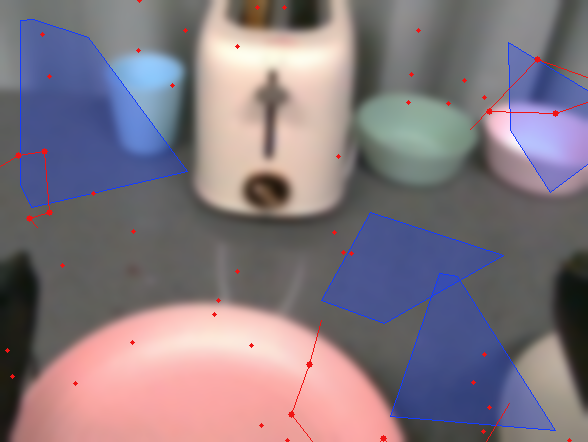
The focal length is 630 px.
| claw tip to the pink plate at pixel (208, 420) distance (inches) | 12.8 |
